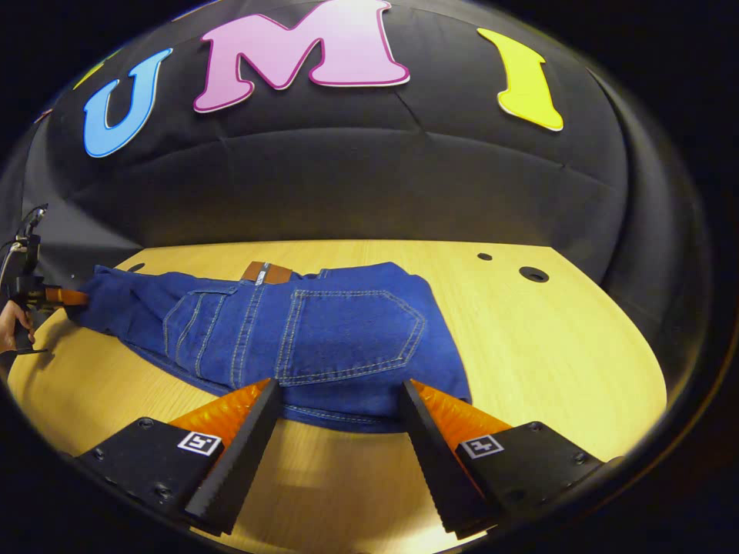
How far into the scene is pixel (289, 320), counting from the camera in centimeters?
21.2 cm
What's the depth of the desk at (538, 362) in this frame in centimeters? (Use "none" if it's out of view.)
19.8 cm
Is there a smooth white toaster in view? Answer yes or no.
no
